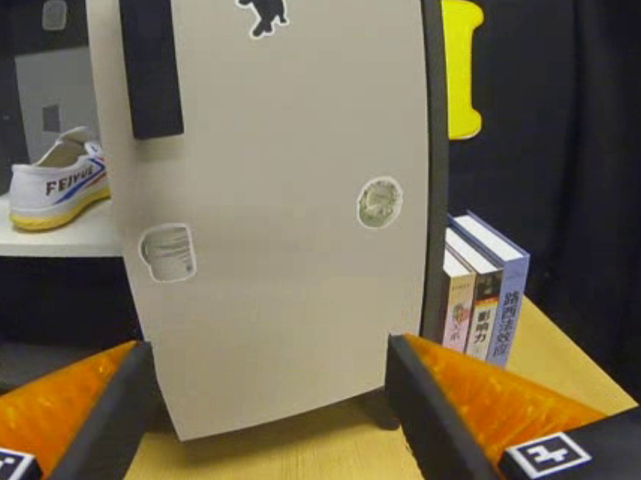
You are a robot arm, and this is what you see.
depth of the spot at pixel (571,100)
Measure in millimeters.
977
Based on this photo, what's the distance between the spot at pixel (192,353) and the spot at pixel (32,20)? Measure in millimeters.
545
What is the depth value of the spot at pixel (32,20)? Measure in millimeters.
505
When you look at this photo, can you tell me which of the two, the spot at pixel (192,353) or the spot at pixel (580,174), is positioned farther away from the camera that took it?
spot at pixel (580,174)
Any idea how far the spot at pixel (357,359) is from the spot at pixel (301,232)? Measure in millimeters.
180
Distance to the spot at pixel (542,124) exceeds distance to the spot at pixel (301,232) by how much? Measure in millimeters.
607
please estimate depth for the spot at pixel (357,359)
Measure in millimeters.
473
